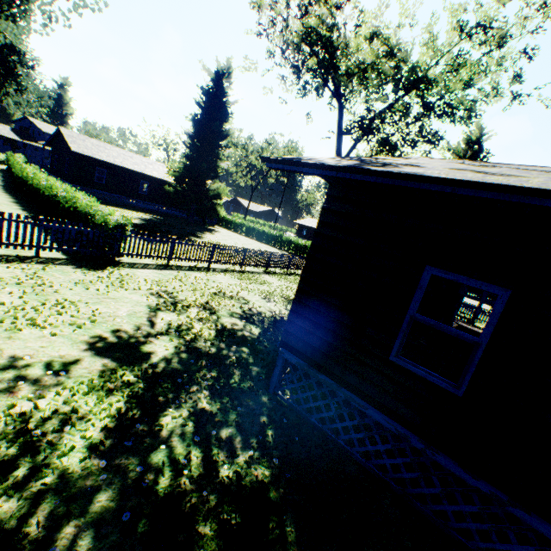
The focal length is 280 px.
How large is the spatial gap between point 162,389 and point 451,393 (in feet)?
15.5

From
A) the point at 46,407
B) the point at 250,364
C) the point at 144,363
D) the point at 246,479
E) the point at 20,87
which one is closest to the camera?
the point at 246,479

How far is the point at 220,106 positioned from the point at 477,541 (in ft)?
132

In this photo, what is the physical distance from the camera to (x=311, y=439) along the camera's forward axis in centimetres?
492

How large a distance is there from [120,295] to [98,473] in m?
6.10

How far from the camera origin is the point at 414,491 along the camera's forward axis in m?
4.24

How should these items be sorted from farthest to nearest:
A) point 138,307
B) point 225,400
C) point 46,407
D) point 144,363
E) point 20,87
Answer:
point 20,87
point 138,307
point 144,363
point 225,400
point 46,407

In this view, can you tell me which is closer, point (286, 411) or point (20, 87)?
point (286, 411)

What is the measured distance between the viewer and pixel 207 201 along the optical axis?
3844cm

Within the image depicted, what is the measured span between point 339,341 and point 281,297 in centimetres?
866

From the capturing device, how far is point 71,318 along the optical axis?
6578 mm

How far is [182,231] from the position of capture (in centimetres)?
2692

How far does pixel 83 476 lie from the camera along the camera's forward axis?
3330 mm

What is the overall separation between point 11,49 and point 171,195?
23.7 meters

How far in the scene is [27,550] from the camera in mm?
2580

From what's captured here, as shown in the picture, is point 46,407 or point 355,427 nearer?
point 46,407

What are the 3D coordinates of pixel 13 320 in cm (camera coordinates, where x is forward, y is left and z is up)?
(586, 557, -96)

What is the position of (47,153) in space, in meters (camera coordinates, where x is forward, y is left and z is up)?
(65.38, 54.04, 28.91)

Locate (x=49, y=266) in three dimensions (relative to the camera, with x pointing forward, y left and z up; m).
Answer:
(9.03, 7.41, 0.30)

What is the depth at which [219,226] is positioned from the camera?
44.8 meters

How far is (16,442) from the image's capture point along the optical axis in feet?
11.4

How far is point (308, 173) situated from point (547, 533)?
5.33 meters

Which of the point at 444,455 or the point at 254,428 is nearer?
the point at 444,455
